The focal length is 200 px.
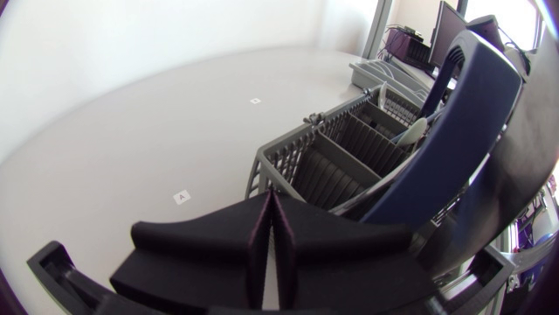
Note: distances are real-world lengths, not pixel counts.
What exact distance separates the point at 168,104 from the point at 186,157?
0.496ft

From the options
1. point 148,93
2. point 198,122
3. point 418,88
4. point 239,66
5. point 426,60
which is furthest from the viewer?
point 426,60

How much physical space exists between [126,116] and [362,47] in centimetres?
148.3

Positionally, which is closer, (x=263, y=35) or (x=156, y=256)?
(x=156, y=256)

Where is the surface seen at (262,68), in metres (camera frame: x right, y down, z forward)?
(-0.024, -0.201, 0.513)

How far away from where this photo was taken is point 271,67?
1.720 ft

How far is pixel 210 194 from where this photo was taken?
8.53 inches

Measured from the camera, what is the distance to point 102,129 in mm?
267

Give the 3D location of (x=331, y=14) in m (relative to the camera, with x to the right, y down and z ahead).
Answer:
(0.300, -0.640, 0.808)

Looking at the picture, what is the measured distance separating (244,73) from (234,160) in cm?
29.3

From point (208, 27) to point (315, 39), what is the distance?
564mm

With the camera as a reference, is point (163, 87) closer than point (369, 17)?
Yes

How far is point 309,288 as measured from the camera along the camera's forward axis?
34mm

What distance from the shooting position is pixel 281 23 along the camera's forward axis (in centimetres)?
65.3

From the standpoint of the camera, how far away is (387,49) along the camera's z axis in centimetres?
116.9

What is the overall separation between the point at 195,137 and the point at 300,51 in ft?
1.959

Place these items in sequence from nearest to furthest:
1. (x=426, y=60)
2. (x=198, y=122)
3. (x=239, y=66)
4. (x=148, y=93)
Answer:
(x=198, y=122) → (x=148, y=93) → (x=239, y=66) → (x=426, y=60)

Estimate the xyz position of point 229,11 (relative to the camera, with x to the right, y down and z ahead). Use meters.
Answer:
(-0.125, -0.390, 0.489)

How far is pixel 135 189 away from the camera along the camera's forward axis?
20.1 centimetres

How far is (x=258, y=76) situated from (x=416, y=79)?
988 mm

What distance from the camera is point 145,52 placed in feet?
1.274

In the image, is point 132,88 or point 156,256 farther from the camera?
point 132,88

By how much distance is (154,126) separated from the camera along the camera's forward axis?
29.0 cm
